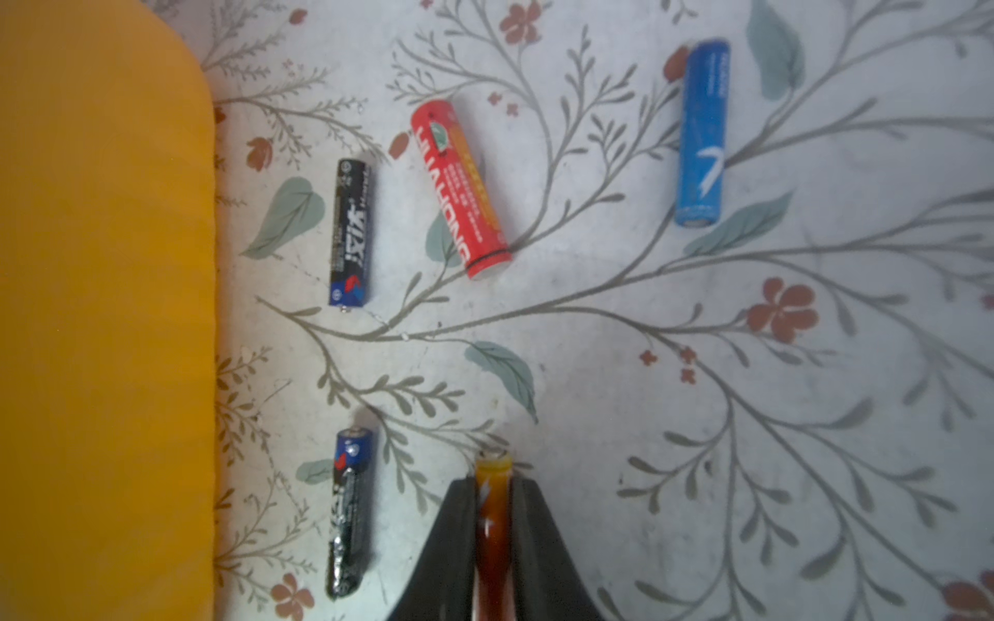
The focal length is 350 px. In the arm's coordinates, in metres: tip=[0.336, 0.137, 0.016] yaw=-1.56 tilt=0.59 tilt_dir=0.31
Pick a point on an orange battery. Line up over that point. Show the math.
Orange battery: pixel (495, 464)
Where the gripper would land: (494, 502)
Offset right in the picture ~ 0.000 m
Offset up in the picture ~ 0.010 m
Picture right, in the arm's axes = (cos(yaw), sin(yaw)) = (cos(-1.56), sin(-1.56)) = (0.011, -1.000)
Picture up, in the arm's axes = (-sin(yaw), cos(yaw)) = (1.000, 0.011)
Move = offset right * picture right + offset up * picture up = 0.000 * (0.011, -1.000) + 0.010 * (1.000, 0.011) = (0.010, 0.000) m
Target = tip + move = (0.336, 0.137) + (0.010, 0.000) = (0.346, 0.137) m
Length of the move = sqrt(0.010**2 + 0.000**2) = 0.010 m
Lined up before moving (within 0.02 m)? 0.010 < 0.02, so yes
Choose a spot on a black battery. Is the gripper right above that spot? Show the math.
Black battery: pixel (350, 249)
Where the gripper would land: (494, 502)
Offset right in the picture ~ -0.044 m
Offset up in the picture ~ 0.066 m
Picture right, in the arm's axes = (cos(yaw), sin(yaw)) = (cos(-1.56), sin(-1.56)) = (0.011, -1.000)
Picture up, in the arm's axes = (-sin(yaw), cos(yaw)) = (1.000, 0.011)
Move = offset right * picture right + offset up * picture up = -0.044 * (0.011, -1.000) + 0.066 * (1.000, 0.011) = (0.066, 0.045) m
Target = tip + move = (0.336, 0.137) + (0.066, 0.045) = (0.402, 0.182) m
Length of the move = sqrt(0.066**2 + 0.045**2) = 0.080 m
Lined up (within 0.02 m)? 0.080 >= 0.02, so no
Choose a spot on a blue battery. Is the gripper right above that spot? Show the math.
Blue battery: pixel (705, 78)
Where the gripper would land: (494, 502)
Offset right in the picture ~ 0.055 m
Offset up in the picture ~ 0.103 m
Picture right, in the arm's axes = (cos(yaw), sin(yaw)) = (cos(-1.56), sin(-1.56)) = (0.011, -1.000)
Picture up, in the arm's axes = (-sin(yaw), cos(yaw)) = (1.000, 0.011)
Move = offset right * picture right + offset up * picture up = 0.055 * (0.011, -1.000) + 0.103 * (1.000, 0.011) = (0.104, -0.054) m
Target = tip + move = (0.336, 0.137) + (0.104, -0.054) = (0.440, 0.083) m
Length of the move = sqrt(0.104**2 + (-0.054)**2) = 0.117 m
Lined up (within 0.02 m)? 0.117 >= 0.02, so no
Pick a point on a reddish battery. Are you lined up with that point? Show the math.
Reddish battery: pixel (471, 218)
Where the gripper would land: (494, 502)
Offset right in the picture ~ -0.005 m
Offset up in the picture ~ 0.071 m
Picture right, in the arm's axes = (cos(yaw), sin(yaw)) = (cos(-1.56), sin(-1.56)) = (0.011, -1.000)
Picture up, in the arm's axes = (-sin(yaw), cos(yaw)) = (1.000, 0.011)
Move = offset right * picture right + offset up * picture up = -0.005 * (0.011, -1.000) + 0.071 * (1.000, 0.011) = (0.071, 0.006) m
Target = tip + move = (0.336, 0.137) + (0.071, 0.006) = (0.407, 0.143) m
Length of the move = sqrt(0.071**2 + 0.006**2) = 0.071 m
Lined up (within 0.02 m)? 0.071 >= 0.02, so no
